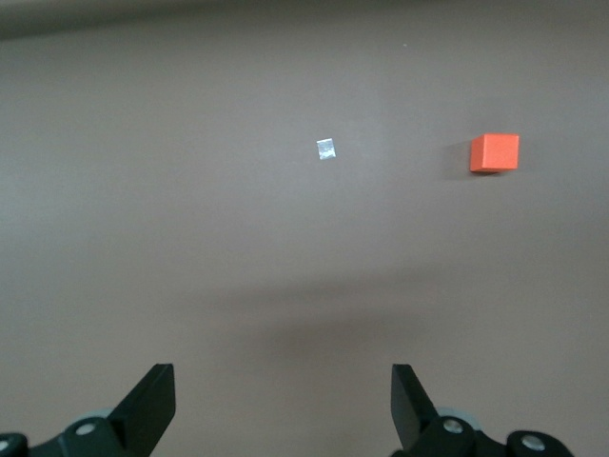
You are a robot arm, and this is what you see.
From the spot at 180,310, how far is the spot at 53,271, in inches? 8.7
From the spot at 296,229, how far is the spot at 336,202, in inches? 3.0
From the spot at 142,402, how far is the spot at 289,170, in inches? 19.1
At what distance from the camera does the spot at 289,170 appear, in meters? 0.581
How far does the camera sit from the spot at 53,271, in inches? 23.9
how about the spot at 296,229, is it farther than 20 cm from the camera yep
